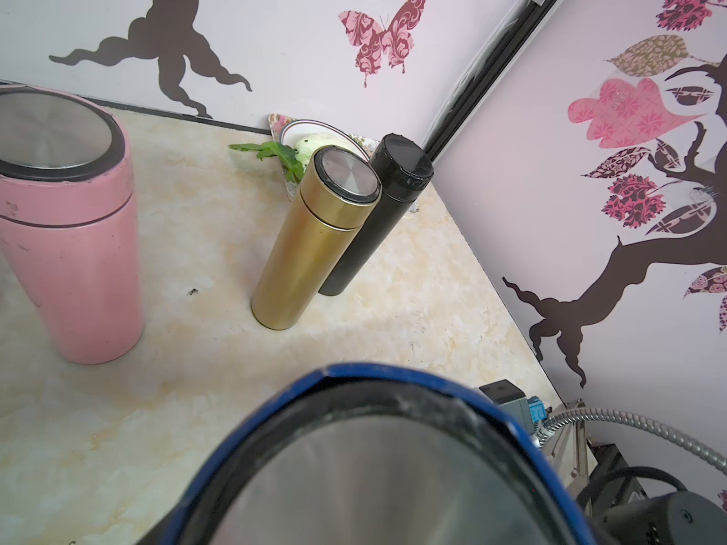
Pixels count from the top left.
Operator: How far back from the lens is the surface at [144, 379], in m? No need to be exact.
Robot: 0.30
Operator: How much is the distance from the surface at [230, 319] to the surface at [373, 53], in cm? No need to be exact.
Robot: 53
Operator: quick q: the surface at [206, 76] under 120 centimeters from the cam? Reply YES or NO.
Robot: YES
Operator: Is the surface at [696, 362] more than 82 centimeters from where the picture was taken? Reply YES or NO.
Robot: NO
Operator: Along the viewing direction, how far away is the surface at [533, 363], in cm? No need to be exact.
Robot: 60
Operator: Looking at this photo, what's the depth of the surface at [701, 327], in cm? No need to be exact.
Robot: 48
